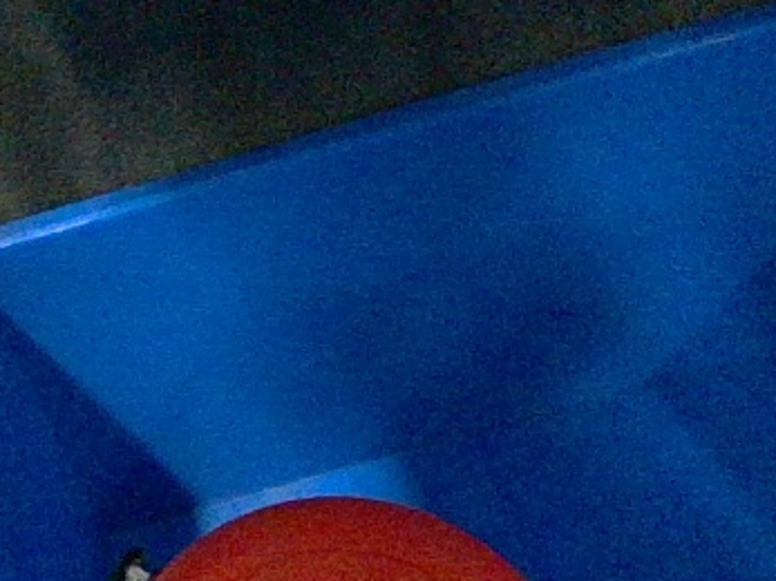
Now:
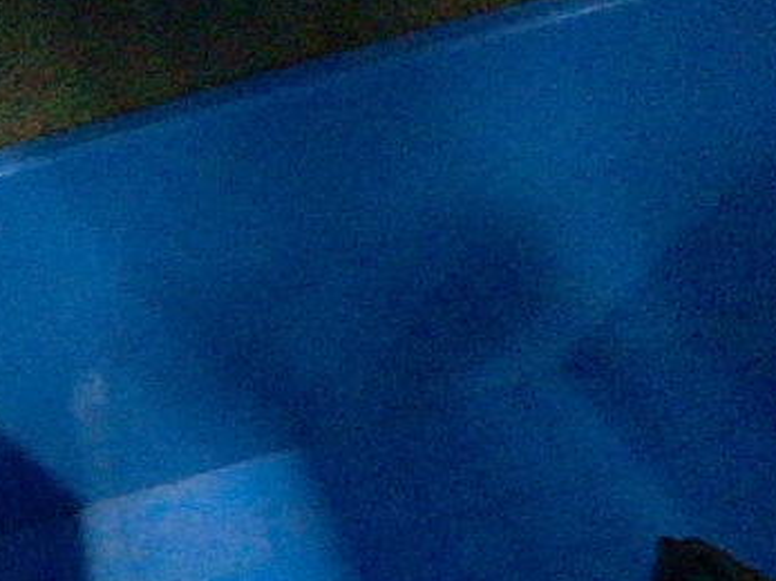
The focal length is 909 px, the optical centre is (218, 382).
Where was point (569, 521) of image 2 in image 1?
[655, 528]
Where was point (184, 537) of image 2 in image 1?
hidden
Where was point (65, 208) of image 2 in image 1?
[196, 236]
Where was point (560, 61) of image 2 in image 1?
[646, 101]
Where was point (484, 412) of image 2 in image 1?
[573, 426]
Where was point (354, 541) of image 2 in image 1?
hidden
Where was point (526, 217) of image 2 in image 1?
[614, 244]
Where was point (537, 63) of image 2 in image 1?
[625, 103]
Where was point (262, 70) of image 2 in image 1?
[371, 113]
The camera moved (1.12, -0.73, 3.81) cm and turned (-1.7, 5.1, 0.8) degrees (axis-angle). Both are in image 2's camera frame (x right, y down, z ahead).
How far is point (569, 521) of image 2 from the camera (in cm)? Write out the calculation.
Same point in image 1: (655, 528)
Lens distortion: small
Without the rotation = (655, 528) rotated by (1.7, -5.1, -0.8) degrees = (559, 490)
Shift in y = 490 - 521 = -31 px
Pixels from centre = 490 - 382 = 108 px
Depth = (focal length * move down - pixels from centre * move ahead) / shift = (909 * (-0.73) - 108 * 3.81) / (-31) = (-663.57 - 411.48) / (-31) = -1075.05 / (-31) = 34.7 cm
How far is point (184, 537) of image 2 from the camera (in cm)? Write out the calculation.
Same point in image 1: hidden, so can't triangulate
Estimated depth ≈ 37.6 cm
